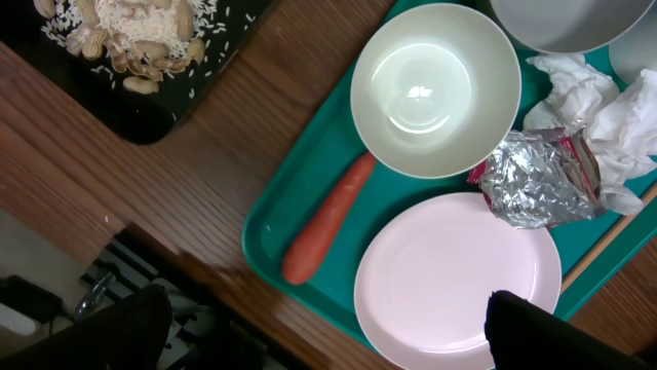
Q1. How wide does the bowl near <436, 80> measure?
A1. 12 centimetres

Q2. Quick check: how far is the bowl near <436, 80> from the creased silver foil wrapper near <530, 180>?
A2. 11 centimetres

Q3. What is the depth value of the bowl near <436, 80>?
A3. 27 centimetres

